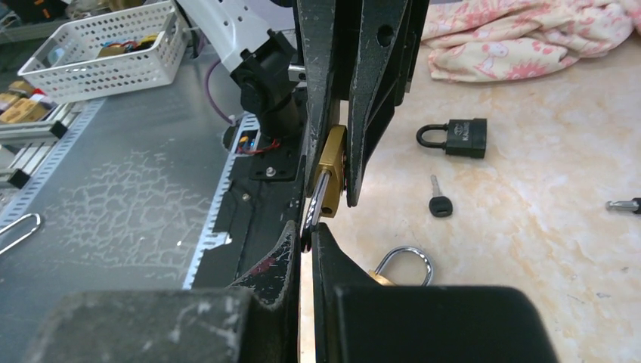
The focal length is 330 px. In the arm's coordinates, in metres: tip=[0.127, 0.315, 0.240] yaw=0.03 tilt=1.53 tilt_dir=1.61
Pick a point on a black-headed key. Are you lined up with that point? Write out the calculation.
Black-headed key: pixel (441, 208)
Going straight down, the gripper lands at: (353, 342)
Gap right in the image ~ 0.113 m
Gap up in the image ~ 0.141 m
Image right, in the arm's axes = (cos(yaw), sin(yaw)) = (cos(0.03), sin(0.03)) = (1.000, 0.030)
Image up, in the arm's axes = (-sin(yaw), cos(yaw)) = (-0.030, 1.000)
Move = gap right * image right + gap up * image up = 0.113 * (1.000, 0.030) + 0.141 * (-0.030, 1.000) = (0.109, 0.144) m
New position = tip + move = (0.127, 0.315) + (0.109, 0.144) = (0.236, 0.459) m
Distance to move = sqrt(0.109**2 + 0.144**2) = 0.181 m
Lined up (within 0.02 m)? 0.181 >= 0.02, so no
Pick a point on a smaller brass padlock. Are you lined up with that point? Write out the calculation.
Smaller brass padlock: pixel (406, 249)
Going straight down, the gripper lands at: (353, 342)
Gap right in the image ~ 0.065 m
Gap up in the image ~ 0.094 m
Image right, in the arm's axes = (cos(yaw), sin(yaw)) = (cos(0.03), sin(0.03)) = (1.000, 0.030)
Image up, in the arm's axes = (-sin(yaw), cos(yaw)) = (-0.030, 1.000)
Move = gap right * image right + gap up * image up = 0.065 * (1.000, 0.030) + 0.094 * (-0.030, 1.000) = (0.062, 0.096) m
New position = tip + move = (0.127, 0.315) + (0.062, 0.096) = (0.189, 0.411) m
Distance to move = sqrt(0.062**2 + 0.096**2) = 0.114 m
Lined up (within 0.02 m)? 0.114 >= 0.02, so no
